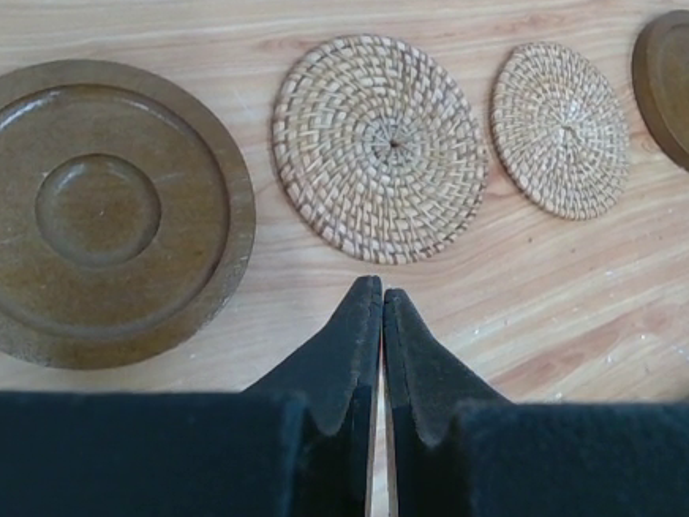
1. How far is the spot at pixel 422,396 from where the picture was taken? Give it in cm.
The spot at pixel 422,396 sits about 8.0 cm away.
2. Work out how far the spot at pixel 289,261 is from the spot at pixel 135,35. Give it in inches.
4.2 in
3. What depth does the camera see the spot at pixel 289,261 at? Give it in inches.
10.0 in or so.
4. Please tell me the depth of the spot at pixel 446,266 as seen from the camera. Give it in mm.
284 mm from the camera.
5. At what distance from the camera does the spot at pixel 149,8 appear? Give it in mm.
Approximately 244 mm.
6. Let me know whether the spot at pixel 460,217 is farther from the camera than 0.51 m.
No.
